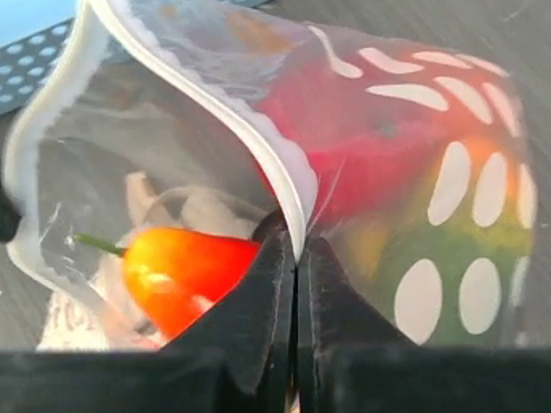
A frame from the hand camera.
Pixel (x=543, y=130) is how far from the camera? (in cm) Number only. 41.7
Pixel (x=82, y=357) is how far from the camera? (in cm) Number only. 3.6
Pixel (x=285, y=306) is how far from the camera? (in cm) Number only. 10.1
Pixel (x=463, y=40) is how far from the camera? (in cm) Number only. 44.0
